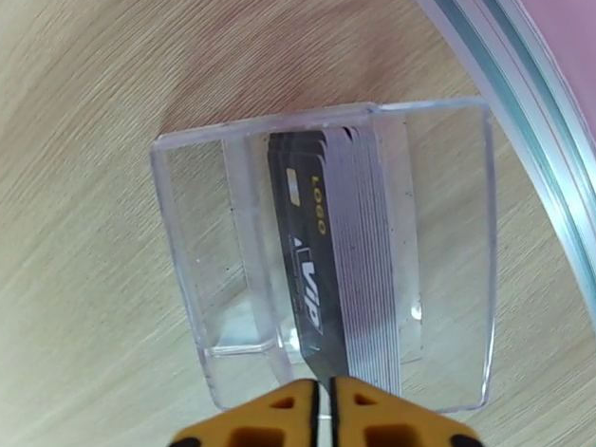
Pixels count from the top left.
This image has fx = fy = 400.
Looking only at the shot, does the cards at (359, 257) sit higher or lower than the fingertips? higher
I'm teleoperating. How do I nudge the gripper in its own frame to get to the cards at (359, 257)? 0.3 inches to the right, 0.9 inches up, 1.0 inches forward
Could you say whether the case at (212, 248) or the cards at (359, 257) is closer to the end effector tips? the cards
